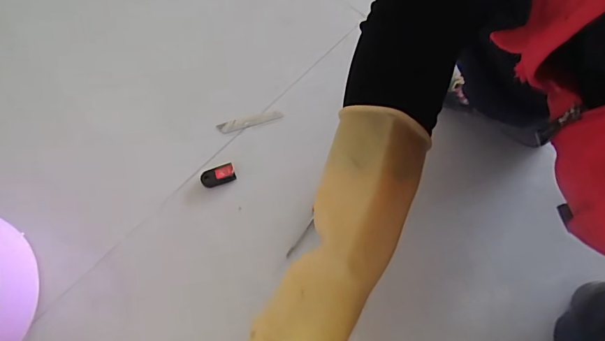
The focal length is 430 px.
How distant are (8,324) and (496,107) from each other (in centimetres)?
73.3

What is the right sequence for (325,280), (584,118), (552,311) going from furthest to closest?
(552,311) → (325,280) → (584,118)

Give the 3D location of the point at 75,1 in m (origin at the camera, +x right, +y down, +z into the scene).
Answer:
(-0.411, -0.306, 0.775)

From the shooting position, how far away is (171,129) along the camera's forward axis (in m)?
0.87

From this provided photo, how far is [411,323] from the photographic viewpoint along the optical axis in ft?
2.06

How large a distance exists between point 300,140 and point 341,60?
0.567 ft

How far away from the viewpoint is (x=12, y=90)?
887mm

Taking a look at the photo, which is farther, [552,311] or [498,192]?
[498,192]

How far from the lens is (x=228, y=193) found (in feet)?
2.11

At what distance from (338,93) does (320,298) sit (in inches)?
18.08

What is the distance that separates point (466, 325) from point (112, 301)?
50.6cm

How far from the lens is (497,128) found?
71.8 centimetres

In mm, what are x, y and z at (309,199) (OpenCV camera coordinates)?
(11, 44, 649)

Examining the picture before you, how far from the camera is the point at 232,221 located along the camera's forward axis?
0.64 metres

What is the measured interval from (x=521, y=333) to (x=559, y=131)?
0.45 meters

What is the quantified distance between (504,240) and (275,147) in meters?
0.38

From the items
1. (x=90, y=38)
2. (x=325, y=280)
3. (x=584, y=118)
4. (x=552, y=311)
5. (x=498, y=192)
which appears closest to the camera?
(x=584, y=118)

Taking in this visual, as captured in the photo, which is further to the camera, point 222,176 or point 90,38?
point 90,38

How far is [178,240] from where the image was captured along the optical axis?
0.62 metres

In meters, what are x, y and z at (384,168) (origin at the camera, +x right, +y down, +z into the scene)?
(0.063, -0.001, 0.329)

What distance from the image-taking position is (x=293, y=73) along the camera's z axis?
855 mm

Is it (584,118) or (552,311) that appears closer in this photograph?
(584,118)

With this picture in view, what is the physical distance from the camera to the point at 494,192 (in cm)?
68.3
